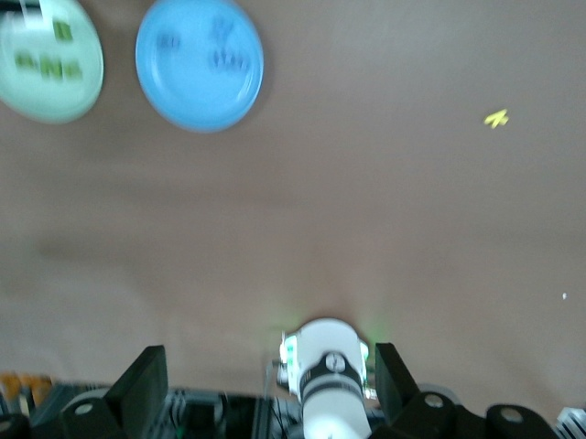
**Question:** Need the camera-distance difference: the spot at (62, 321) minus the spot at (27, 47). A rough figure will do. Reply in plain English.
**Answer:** The spot at (62, 321) is 9 inches farther back.

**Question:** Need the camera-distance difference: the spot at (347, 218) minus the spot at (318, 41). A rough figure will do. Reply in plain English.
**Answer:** The spot at (347, 218) is 5 inches farther back.

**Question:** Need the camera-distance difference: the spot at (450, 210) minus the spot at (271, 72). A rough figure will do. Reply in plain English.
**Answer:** The spot at (450, 210) is 4 inches farther back.

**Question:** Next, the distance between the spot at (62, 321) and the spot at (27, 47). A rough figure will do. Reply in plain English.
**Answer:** approx 22 inches

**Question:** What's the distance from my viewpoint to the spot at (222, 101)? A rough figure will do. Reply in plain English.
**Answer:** Somewhere near 23 inches.

